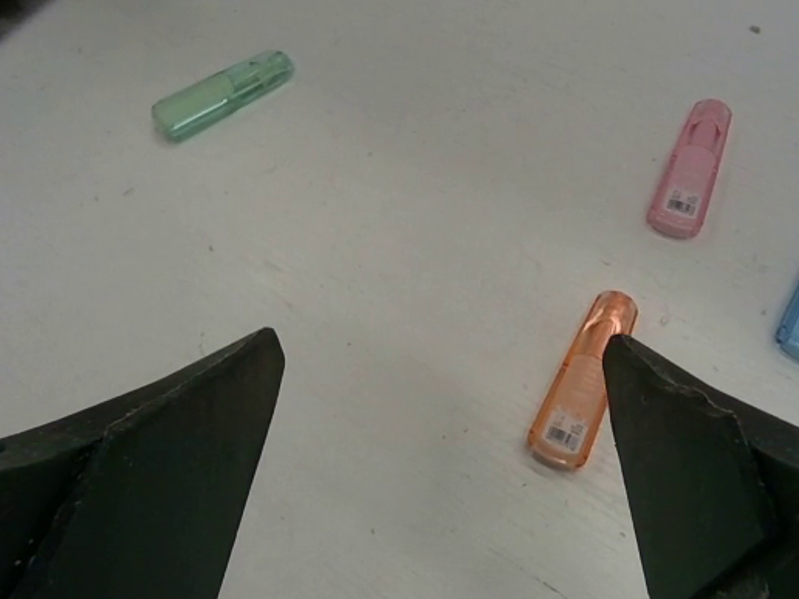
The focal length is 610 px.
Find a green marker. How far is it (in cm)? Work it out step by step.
Pixel: (222, 93)
Endpoints: (155, 129), (289, 57)
Apparent size = √((289 − 155)² + (129 − 57)²) = 152 px
True size ≈ 8.8 cm
Distance = focal length × true size / apparent size = 610 × 8.8 / 152 = 35.3 cm
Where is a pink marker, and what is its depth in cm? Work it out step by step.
Pixel: (691, 169)
Endpoints: (669, 160), (717, 176)
Apparent size = √((717 − 669)² + (176 − 160)²) = 51 px
True size ≈ 2.5 cm
Distance = focal length × true size / apparent size = 610 × 2.5 / 51 = 29.9 cm
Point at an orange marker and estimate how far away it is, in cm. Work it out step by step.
Pixel: (582, 400)
Endpoints: (549, 465), (628, 295)
Apparent size = √((628 − 549)² + (465 − 295)²) = 187 px
True size ≈ 8.7 cm
Distance = focal length × true size / apparent size = 610 × 8.7 / 187 = 28.4 cm
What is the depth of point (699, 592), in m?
0.09
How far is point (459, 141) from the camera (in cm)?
33.9
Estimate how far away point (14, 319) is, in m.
0.32
